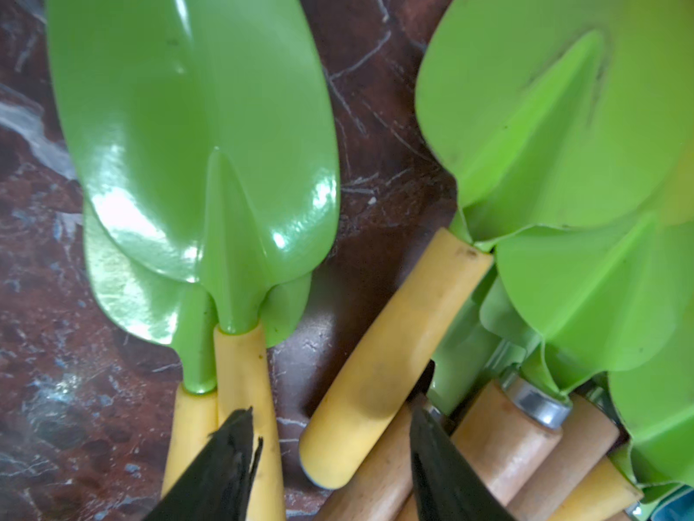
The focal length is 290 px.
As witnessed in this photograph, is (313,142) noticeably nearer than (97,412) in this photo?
Yes

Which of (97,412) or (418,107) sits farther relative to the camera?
(97,412)

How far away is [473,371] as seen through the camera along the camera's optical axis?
0.12m

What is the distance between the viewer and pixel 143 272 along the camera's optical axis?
92 millimetres

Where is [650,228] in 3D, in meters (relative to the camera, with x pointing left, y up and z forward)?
(-0.086, 0.009, 0.088)

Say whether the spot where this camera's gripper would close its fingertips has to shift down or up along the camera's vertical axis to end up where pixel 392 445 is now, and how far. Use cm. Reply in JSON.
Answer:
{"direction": "down", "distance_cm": 2.0}

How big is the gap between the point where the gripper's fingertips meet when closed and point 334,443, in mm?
8

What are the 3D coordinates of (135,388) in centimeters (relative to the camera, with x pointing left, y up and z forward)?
(8.8, -5.0, 11.6)

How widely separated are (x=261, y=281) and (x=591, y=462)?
150 mm

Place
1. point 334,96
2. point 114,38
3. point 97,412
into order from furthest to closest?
point 97,412 > point 334,96 > point 114,38

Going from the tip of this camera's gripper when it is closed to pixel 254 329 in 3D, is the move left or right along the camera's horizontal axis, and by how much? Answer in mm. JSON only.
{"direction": "left", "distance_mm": 26}

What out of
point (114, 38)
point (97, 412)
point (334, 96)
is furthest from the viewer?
point (97, 412)

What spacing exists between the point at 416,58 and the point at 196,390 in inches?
5.05

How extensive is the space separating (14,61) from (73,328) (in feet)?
0.27

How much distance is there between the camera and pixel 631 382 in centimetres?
12.4

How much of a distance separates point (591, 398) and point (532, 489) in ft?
0.14

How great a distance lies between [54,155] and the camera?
0.283 ft

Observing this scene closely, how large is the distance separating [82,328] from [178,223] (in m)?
0.07

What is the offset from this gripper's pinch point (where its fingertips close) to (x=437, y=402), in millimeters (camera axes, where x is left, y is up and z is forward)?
(-42, -4, 27)

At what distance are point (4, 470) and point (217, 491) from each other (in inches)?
5.44

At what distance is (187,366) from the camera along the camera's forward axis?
10.1 cm

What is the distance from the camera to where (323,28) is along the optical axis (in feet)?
0.28

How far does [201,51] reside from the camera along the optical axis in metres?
0.07

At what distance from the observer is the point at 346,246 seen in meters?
0.11

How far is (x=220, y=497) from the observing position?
7.1 cm

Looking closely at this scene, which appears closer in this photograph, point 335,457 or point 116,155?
point 116,155

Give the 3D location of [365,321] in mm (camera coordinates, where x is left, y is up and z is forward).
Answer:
(-7, -23, 120)
